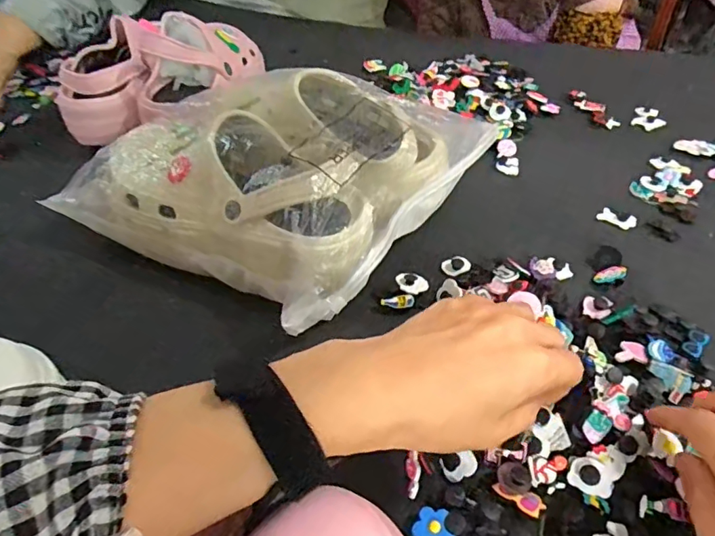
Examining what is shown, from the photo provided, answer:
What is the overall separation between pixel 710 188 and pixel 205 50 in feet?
1.886

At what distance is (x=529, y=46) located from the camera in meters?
0.935

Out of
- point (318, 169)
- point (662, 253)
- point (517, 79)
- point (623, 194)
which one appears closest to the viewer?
point (318, 169)

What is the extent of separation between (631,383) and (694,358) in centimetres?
5.3

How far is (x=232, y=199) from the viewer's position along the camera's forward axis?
0.417 m

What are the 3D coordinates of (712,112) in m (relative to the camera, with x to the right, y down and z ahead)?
(0.442, -0.193, 0.617)

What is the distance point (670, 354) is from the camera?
367mm

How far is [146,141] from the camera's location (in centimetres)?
47.3

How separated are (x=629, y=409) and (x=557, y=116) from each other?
0.421m

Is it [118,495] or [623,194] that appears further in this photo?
[623,194]

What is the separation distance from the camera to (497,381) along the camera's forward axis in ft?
0.798

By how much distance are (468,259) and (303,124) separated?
18.7 cm

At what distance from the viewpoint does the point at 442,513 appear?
30.4 cm

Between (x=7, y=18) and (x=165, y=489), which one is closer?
(x=165, y=489)

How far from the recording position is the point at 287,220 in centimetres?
38.6

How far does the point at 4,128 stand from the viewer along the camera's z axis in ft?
2.282

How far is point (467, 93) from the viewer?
0.664m

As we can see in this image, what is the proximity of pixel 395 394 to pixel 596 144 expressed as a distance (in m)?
0.484

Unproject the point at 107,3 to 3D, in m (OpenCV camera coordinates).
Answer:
(-0.362, -0.385, 0.767)

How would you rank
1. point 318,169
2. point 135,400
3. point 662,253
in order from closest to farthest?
point 135,400
point 318,169
point 662,253

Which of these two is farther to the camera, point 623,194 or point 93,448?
point 623,194

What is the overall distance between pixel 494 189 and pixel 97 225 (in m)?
0.391

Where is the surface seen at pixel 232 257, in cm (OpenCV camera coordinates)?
(-10.3, -0.9, 43.8)
